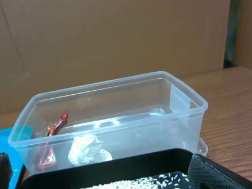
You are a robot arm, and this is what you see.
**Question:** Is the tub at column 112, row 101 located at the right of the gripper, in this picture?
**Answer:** Yes.

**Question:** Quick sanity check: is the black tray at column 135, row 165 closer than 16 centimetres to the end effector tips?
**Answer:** No.

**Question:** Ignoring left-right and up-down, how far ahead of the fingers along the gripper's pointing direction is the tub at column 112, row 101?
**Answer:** 339 millimetres.

